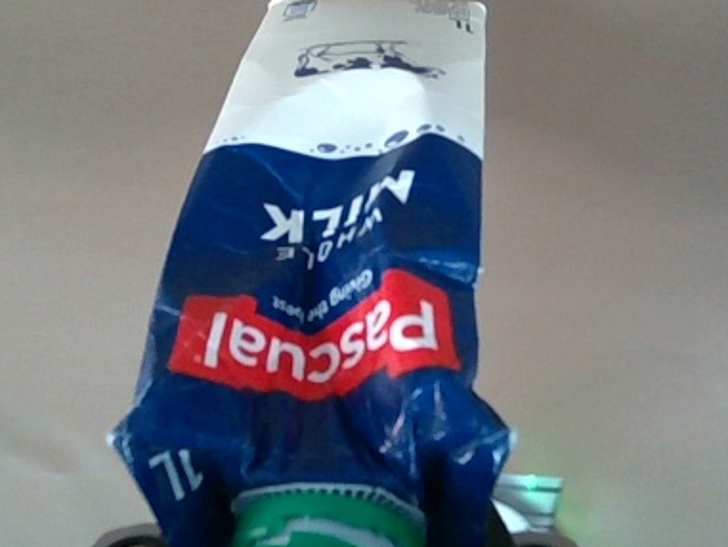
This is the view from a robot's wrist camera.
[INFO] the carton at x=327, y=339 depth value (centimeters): 12.8
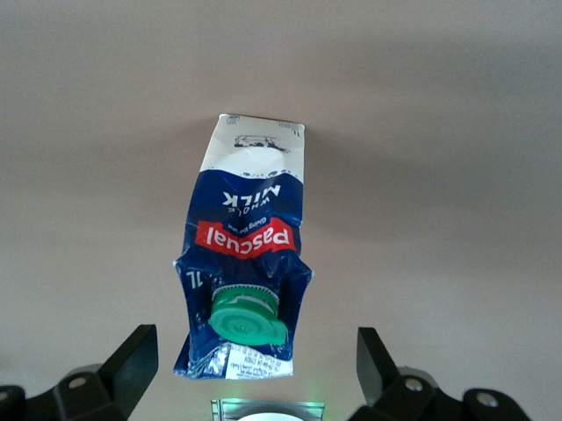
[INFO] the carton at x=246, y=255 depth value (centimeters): 16.5
